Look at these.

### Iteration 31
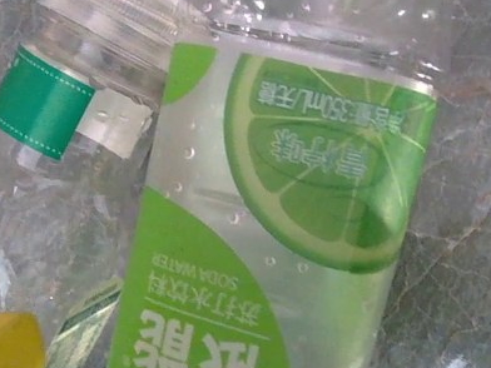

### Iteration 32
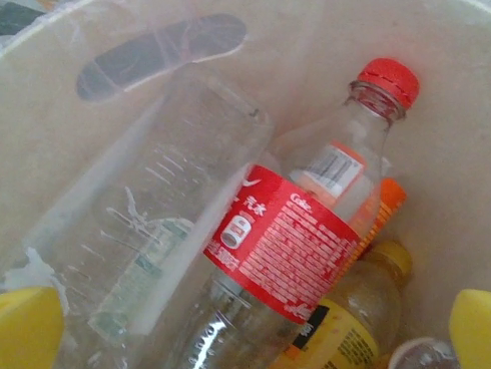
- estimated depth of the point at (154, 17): 17cm
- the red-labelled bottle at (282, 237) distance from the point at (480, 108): 11cm
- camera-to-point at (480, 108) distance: 17cm
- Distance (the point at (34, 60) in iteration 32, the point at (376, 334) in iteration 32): 23cm
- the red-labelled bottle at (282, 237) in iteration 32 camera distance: 16cm
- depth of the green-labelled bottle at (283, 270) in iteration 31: 9cm
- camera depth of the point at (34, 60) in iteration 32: 15cm
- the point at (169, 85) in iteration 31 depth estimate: 10cm
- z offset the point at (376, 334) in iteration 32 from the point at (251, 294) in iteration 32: 9cm
